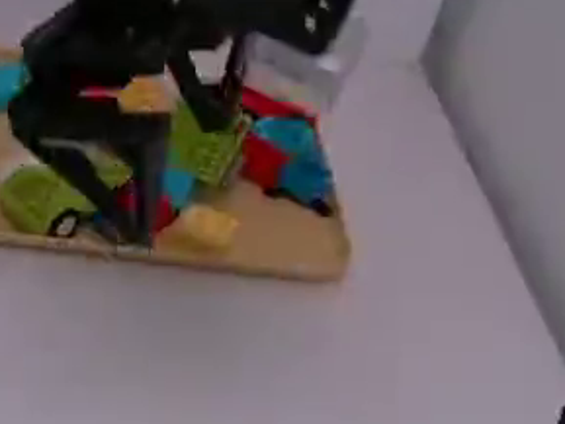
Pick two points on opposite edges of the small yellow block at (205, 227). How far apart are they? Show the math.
Real span ≈ 4.4 cm
Endpoints: (178, 217), (233, 237)
Apparent span = √((233 - 178)² + (237 - 217)²) = 59 px
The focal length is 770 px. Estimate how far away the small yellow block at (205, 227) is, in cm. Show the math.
Distance = focal length · real span / apparent span = 770 · 4.4 / 59 = 57.4 cm
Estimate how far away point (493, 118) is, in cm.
75.2
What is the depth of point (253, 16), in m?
0.31
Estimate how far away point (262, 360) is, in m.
0.51
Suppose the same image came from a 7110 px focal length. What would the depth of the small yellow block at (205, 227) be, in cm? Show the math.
Distance = focal length · real span / apparent span = 7110 · 4.4 / 59 = 530.2 cm
